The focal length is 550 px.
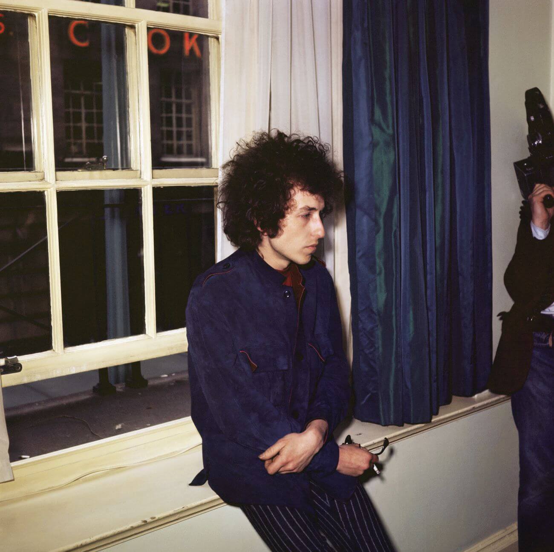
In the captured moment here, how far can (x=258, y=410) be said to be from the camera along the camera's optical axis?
4.12ft

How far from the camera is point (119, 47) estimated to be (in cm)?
280

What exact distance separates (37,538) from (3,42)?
8.67m

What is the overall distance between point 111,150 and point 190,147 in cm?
954

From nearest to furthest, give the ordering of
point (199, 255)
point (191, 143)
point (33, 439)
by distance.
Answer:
point (33, 439) → point (199, 255) → point (191, 143)

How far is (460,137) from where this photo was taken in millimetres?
1859

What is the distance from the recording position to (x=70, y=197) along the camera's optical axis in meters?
6.91

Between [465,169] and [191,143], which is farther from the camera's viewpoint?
[191,143]

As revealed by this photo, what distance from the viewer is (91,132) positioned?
39.9 ft

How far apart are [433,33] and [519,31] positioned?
0.60 m

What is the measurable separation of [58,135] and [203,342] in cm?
1051

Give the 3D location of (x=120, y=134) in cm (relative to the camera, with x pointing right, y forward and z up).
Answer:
(-86, 303, 78)

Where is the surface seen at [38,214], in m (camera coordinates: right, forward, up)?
(-4.06, 9.41, 1.04)

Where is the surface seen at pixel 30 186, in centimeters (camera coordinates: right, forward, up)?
(-61, 137, 22)

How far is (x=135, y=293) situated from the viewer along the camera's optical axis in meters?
5.30

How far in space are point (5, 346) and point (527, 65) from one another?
24.5 feet

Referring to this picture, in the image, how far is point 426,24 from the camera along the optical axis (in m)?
1.75

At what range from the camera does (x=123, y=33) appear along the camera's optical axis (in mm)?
1627

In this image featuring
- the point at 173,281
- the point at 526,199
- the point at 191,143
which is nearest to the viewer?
the point at 526,199

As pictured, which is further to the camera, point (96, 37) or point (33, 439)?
point (96, 37)

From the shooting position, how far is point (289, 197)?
129cm

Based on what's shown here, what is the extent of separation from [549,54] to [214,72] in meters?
1.48

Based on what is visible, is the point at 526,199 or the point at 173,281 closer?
the point at 526,199
